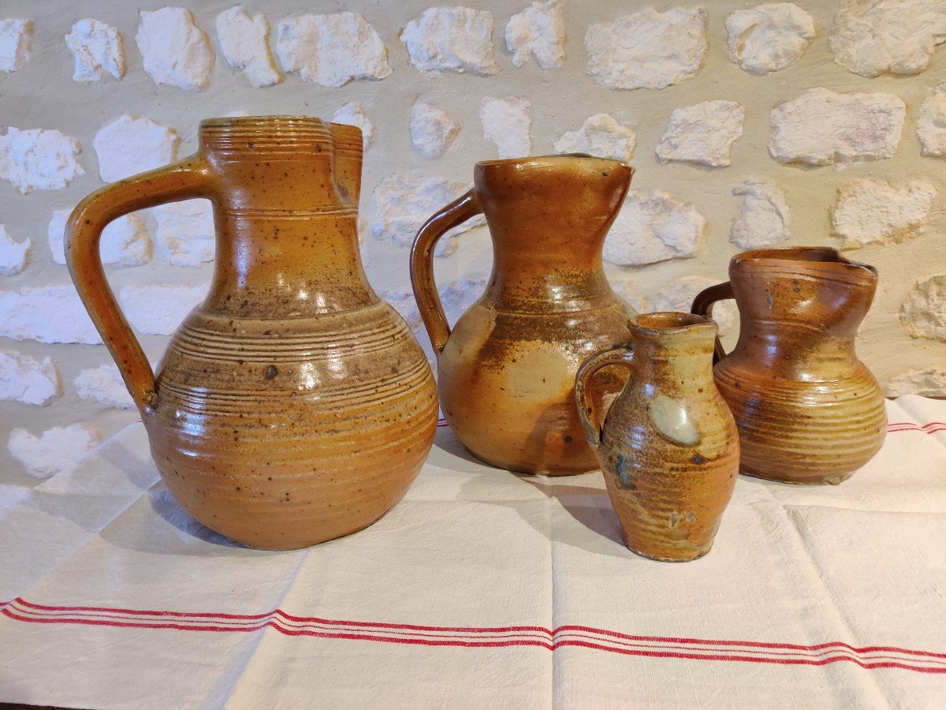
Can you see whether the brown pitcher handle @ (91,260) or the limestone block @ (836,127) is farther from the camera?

The limestone block.

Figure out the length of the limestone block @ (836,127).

11.9 cm.

